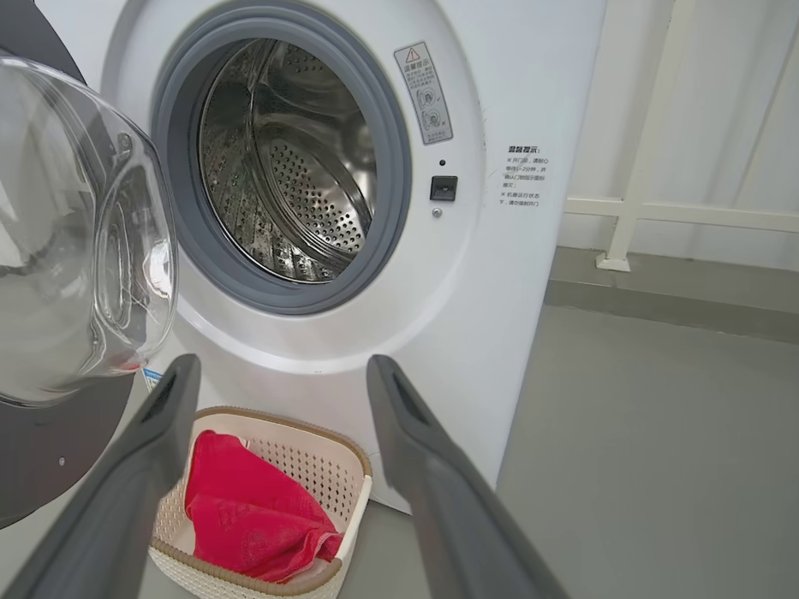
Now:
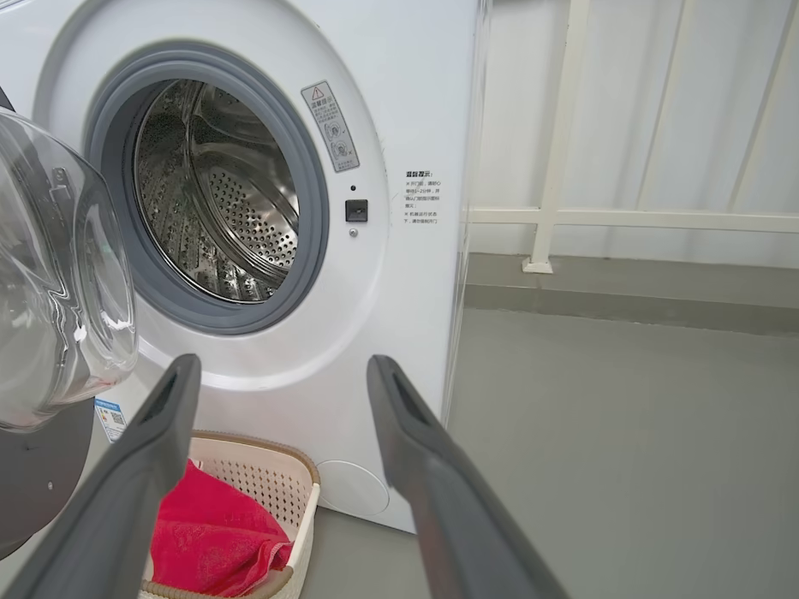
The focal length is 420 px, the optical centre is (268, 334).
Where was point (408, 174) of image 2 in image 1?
[510, 150]
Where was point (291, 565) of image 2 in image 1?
[340, 557]
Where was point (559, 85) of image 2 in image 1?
[658, 64]
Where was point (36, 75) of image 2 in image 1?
[108, 33]
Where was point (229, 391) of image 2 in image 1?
[281, 372]
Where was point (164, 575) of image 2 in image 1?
[206, 551]
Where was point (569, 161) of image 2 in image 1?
[661, 150]
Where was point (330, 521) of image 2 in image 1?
[379, 516]
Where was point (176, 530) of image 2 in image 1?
[221, 507]
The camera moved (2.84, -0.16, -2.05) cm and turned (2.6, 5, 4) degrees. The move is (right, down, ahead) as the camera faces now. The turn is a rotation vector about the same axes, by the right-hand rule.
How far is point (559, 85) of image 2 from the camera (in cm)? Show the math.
Match in image 1: (658, 64)
Lens distortion: too large to triangulate
Depth by eye ≈ 96.1 cm
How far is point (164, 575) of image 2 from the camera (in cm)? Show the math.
Match in image 1: (206, 551)
Lens distortion: small
Without the rotation = (206, 551) rotated by (-2.6, -5, -4) degrees = (183, 585)
Disparity in x = 183 - 164 = 19 px
Pixels from centre = 183 - 268 = -85 px
Depth = (focal length * move right - pixels from centre * move ahead) / disparity = (420 * 2.84 - (-85) * (-2.05)) / 19 = (1192.8 - 174.25) / 19 = 1018.55 / 19 = 53.6 cm
